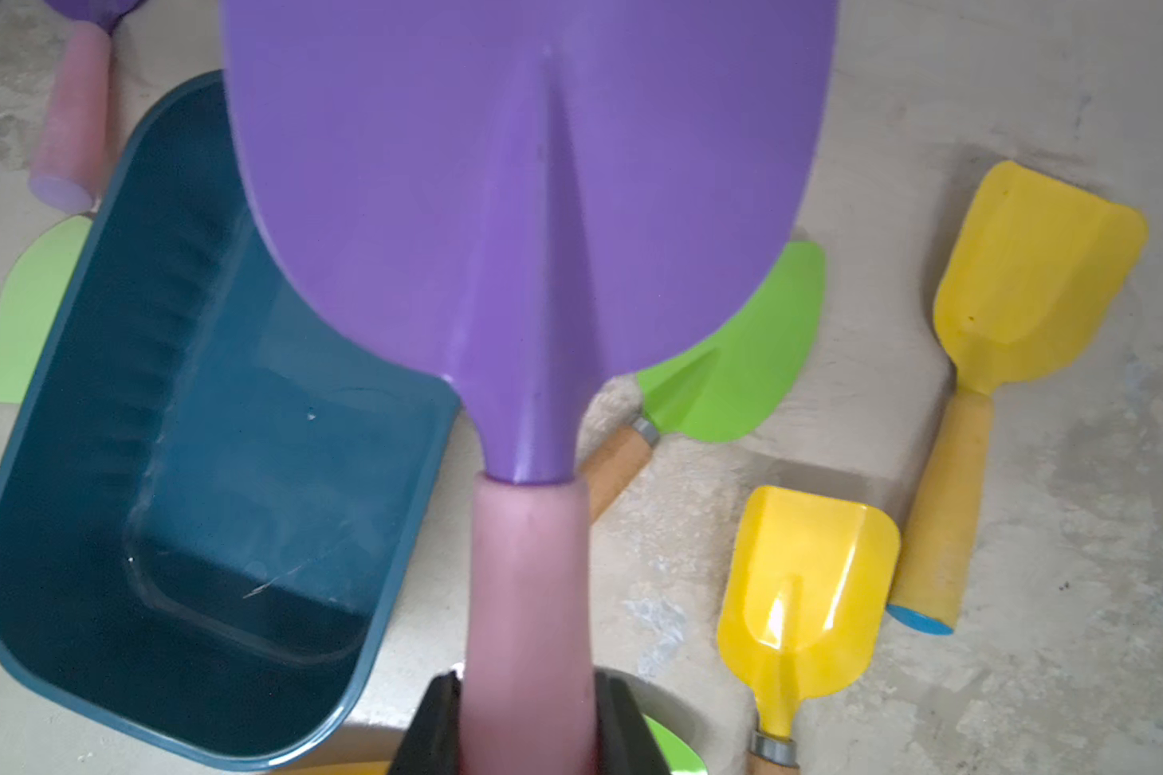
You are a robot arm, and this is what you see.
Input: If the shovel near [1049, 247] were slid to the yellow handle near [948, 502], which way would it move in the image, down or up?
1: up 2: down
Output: 2
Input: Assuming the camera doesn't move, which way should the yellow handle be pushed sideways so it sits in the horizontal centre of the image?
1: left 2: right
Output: 1
